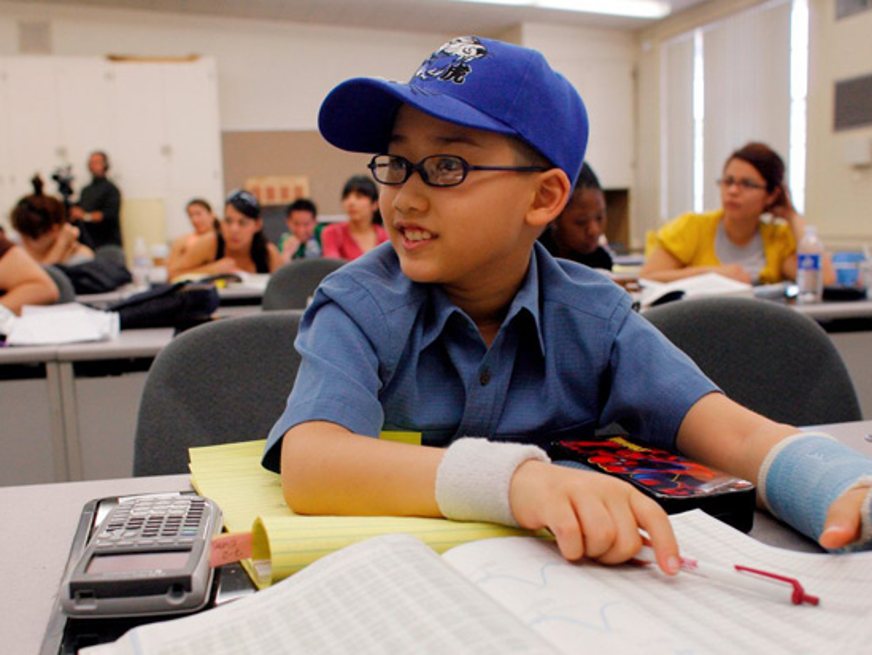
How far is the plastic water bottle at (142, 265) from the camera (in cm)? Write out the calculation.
Opposite edges: (143, 238), (141, 286)
Real span ≈ 28.1 cm
Span in pixels = √((143 - 141)² + (286 - 238)²) = 48 px
Focal length ≈ 850 px
Depth = focal length × real span / span in pixels = 850 × 28.1 / 48 = 497.6 cm
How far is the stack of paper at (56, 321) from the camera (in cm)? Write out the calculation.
Opposite edges: (6, 335), (119, 325)
Real span ≈ 31.2 cm
Span in pixels = √((119 - 6)² + (335 - 325)²) = 113 px
Depth = focal length × real span / span in pixels = 850 × 31.2 / 113 = 234.7 cm
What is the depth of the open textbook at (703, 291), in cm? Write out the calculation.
Opposite edges: (639, 298), (752, 286)
Real span ≈ 34.2 cm
Span in pixels = √((752 - 639)² + (298 - 286)²) = 114 px
Depth = focal length × real span / span in pixels = 850 × 34.2 / 114 = 255.0 cm
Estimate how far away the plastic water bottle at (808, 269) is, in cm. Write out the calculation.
Opposite edges: (810, 226), (810, 303)
Real span ≈ 25.4 cm
Span in pixels = 303 - 226 = 77 px
Depth = focal length × real span / span in pixels = 850 × 25.4 / 77 = 280.4 cm
